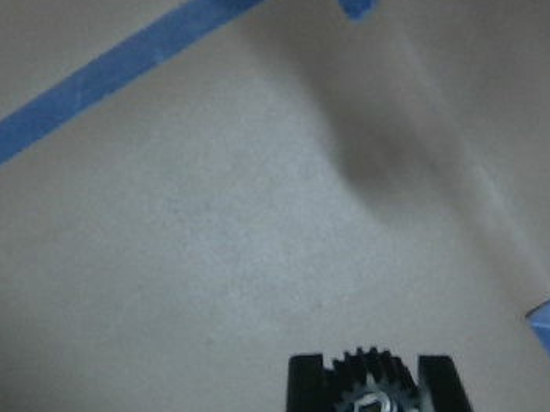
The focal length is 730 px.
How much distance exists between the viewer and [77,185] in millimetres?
208

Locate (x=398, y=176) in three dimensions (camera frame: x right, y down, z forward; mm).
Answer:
(34, -8, 200)

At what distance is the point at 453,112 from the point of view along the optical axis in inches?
7.50

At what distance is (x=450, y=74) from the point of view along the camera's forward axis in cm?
18.6

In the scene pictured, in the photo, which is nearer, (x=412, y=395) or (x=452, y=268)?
(x=412, y=395)

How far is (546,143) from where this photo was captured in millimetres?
192

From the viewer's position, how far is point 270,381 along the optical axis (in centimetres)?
23.2

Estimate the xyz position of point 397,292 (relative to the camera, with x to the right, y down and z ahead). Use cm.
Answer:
(3.6, 2.5, 21.5)

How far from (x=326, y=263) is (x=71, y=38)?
9.4cm

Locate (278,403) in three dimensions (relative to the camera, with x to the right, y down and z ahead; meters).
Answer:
(0.001, 0.061, 0.235)

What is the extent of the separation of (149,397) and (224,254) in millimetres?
57

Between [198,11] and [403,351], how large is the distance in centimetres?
11.7

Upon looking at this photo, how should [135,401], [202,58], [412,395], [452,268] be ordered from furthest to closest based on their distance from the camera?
[135,401] → [452,268] → [202,58] → [412,395]

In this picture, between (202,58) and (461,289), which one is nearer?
(202,58)

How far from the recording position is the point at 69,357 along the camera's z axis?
0.234 m

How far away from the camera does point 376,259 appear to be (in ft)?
0.692

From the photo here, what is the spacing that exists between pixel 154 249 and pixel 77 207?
25 mm

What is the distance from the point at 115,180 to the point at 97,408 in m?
0.079

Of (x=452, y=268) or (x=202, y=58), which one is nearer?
(x=202, y=58)

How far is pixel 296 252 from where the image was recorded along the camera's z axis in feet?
0.695

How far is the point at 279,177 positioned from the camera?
202 millimetres

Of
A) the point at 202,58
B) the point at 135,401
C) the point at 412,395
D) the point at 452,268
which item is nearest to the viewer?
the point at 412,395

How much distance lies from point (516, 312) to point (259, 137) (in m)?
0.092
